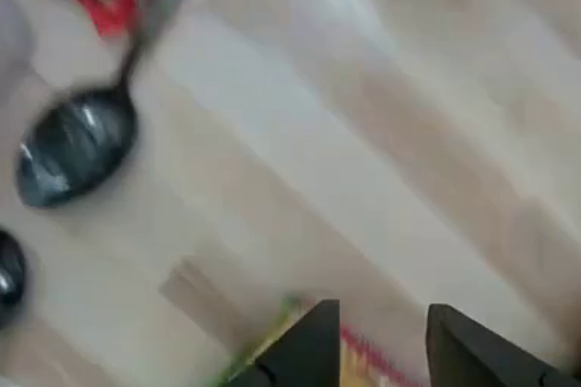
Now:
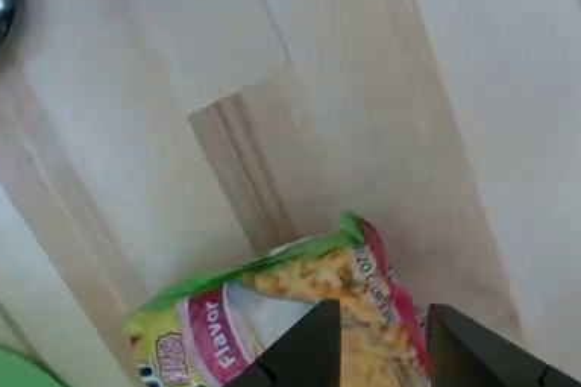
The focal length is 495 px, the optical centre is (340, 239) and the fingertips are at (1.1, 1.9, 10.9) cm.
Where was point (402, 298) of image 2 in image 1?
[350, 338]
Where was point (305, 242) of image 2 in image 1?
[265, 327]
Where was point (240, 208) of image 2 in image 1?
[214, 333]
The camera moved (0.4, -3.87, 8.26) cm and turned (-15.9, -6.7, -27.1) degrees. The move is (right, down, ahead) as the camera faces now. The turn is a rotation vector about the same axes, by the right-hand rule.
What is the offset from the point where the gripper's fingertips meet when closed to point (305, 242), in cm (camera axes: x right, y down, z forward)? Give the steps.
Same point in image 1: (265, 327)
Lens distortion: small
Without the rotation = (265, 327) rotated by (15.9, 6.7, 27.1) degrees = (322, 163)
Parallax in y = 163 − 242 = -79 px
Pixels from centre = 163 − 239 = -76 px
Depth = (focal length × move down − pixels from centre × move ahead) / parallax = (495 × (-3.87) − (-76) × 8.26) / (-79) = (-1915.65 − (-627.76)) / (-79) = -1287.89 / (-79) = 16.3 cm
Right of the camera = (x − centre x) × depth / focal length = (305 − 340) × 16.3 / 495 = -1.2 cm
Down from the camera = (y − centre y) × depth / focal length = (242 − 239) × 16.3 / 495 = 0.1 cm
From the fingertips = (right, down, depth) − fingertips = (-1.2, 0.1, 16.3) − (1.1, 1.9, 10.9) = (-2.3, -1.8, 5.4) cm
Between the fingers? no
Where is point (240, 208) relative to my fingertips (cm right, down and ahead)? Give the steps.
Same point in image 1: (214, 333)
Lens distortion: small
Without the rotation = (214, 333) rotated by (15.9, 6.7, 27.1) degrees = (276, 146)
Parallax in y = 146 − 208 = -62 px
Pixels from centre = 146 − 239 = -93 px
Depth = (focal length × move down − pixels from centre × move ahead) / parallax = (495 × (-3.87) − (-93) × 8.26) / (-62) = (-1915.65 − (-768.18)) / (-62) = -1147.47 / (-62) = 18.5 cm
Right of the camera = (x − centre x) × depth / focal length = (240 − 340) × 18.5 / 495 = -3.7 cm
Down from the camera = (y − centre y) × depth / focal length = (208 − 239) × 18.5 / 495 = -1.2 cm
From the fingertips = (right, down, depth) − fingertips = (-3.7, -1.2, 18.5) − (1.1, 1.9, 10.9) = (-4.8, -3.1, 7.6) cm
Between the fingers? no
